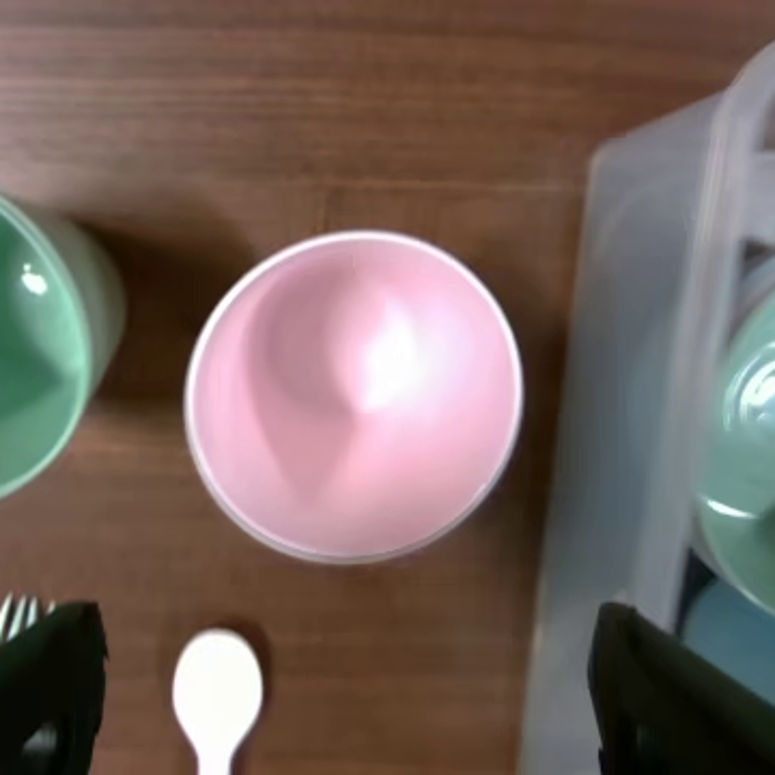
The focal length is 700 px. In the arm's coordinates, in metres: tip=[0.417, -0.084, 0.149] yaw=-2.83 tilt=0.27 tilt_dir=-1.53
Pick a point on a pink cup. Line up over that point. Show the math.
Pink cup: at (354, 401)
Where the gripper would land: (318, 402)
Gap right in the image ≈ 0.013 m
Gap up in the image ≈ 0.000 m
Image right, in the arm's axes = (cos(yaw), sin(yaw)) = (cos(-2.83), sin(-2.83)) = (-0.952, -0.307)
Image up, in the arm's axes = (-sin(yaw), cos(yaw)) = (0.307, -0.952)
Move = gap right × image right + gap up × image up = 0.013 × (-0.952, -0.307) + 0.000 × (0.307, -0.952) = (-0.012, -0.004) m
Target = tip + move = (0.417, -0.084) + (-0.012, -0.004) = (0.405, -0.088) m
Length of the move = √((-0.012)² + (-0.004)²) = 0.013 m
Lined up before the move (within 0.02 m)? 0.013 < 0.02, so yes
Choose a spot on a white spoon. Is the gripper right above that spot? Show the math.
White spoon: at (218, 692)
Where the gripper would land: (318, 402)
Gap right in the image ≈ -0.038 m
Gap up in the image ≈ -0.112 m
Image right, in the arm's axes = (cos(yaw), sin(yaw)) = (cos(-2.83), sin(-2.83)) = (-0.952, -0.307)
Image up, in the arm's axes = (-sin(yaw), cos(yaw)) = (0.307, -0.952)
Move = gap right × image right + gap up × image up = -0.038 × (-0.952, -0.307) + (-0.112) × (0.307, -0.952) = (0.002, 0.118) m
Target = tip + move = (0.417, -0.084) + (0.002, 0.118) = (0.419, 0.034) m
Length of the move = √(0.002² + 0.118²) = 0.118 m
Lined up (within 0.02 m)? 0.118 ≥ 0.02, so no
